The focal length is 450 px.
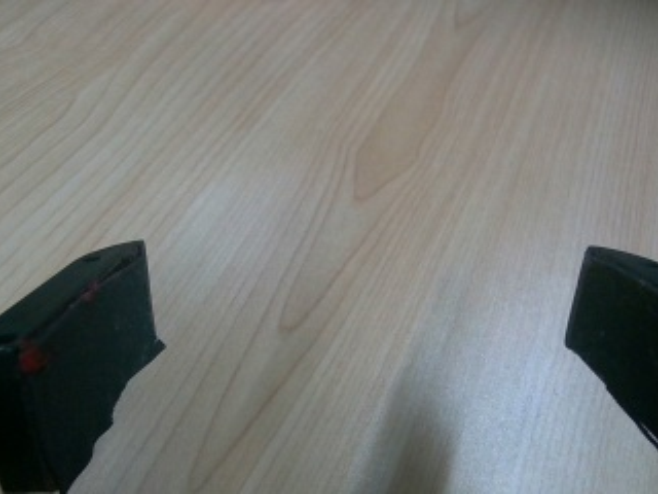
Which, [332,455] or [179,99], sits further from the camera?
[179,99]

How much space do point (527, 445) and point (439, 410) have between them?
26mm

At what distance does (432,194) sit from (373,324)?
6.0 centimetres

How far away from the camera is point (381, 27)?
0.229m

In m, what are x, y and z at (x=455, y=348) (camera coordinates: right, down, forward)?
(0.040, 0.032, 0.143)

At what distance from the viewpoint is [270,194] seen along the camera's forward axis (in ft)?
0.556

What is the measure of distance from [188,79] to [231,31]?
0.131 feet

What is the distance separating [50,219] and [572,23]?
0.885 feet

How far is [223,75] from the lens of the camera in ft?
0.667

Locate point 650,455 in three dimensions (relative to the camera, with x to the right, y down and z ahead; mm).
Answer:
(93, 60, 130)

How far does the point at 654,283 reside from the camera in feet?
0.237

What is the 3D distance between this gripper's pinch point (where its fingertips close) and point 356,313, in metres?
0.036

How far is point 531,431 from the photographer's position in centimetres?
13.1

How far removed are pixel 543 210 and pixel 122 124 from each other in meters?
0.174

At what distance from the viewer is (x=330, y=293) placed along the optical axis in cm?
15.0

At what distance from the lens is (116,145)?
0.178 metres

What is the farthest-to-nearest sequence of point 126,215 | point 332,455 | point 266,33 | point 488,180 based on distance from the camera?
point 266,33 → point 488,180 → point 126,215 → point 332,455

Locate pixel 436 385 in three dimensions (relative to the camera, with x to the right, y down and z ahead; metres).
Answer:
(0.033, 0.042, 0.136)

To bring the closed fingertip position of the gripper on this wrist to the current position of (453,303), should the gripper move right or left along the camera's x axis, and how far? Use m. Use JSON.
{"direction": "right", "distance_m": 0.035}

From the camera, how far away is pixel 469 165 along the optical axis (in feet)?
0.603

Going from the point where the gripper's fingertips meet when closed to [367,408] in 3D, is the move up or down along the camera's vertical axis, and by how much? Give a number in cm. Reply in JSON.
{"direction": "down", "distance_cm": 4.0}

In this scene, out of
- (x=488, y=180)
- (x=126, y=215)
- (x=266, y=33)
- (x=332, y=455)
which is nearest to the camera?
(x=332, y=455)

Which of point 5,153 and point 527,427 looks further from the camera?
point 5,153

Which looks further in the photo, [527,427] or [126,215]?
[126,215]

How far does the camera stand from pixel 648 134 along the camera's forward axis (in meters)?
0.200

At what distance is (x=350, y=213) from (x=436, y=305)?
46 millimetres

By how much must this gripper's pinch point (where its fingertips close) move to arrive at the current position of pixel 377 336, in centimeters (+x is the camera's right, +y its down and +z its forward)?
(0.8, 2.1, 3.0)
